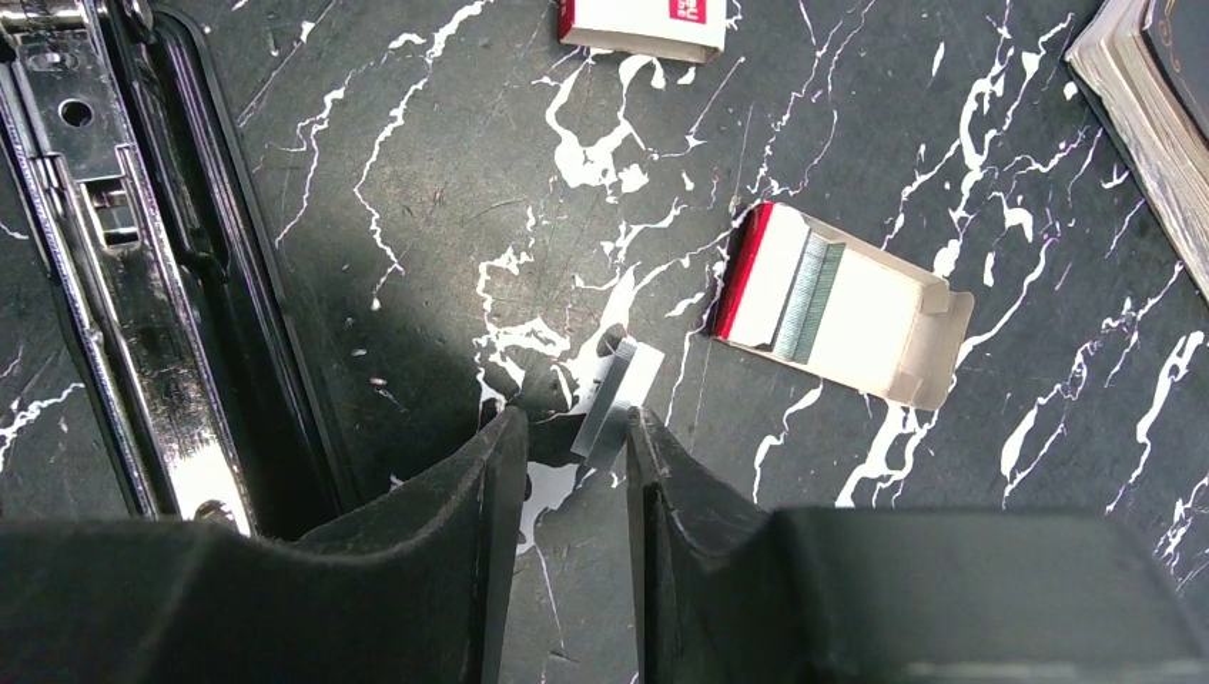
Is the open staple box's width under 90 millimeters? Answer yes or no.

yes

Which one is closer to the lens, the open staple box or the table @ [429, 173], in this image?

table

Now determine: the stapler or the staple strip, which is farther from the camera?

staple strip

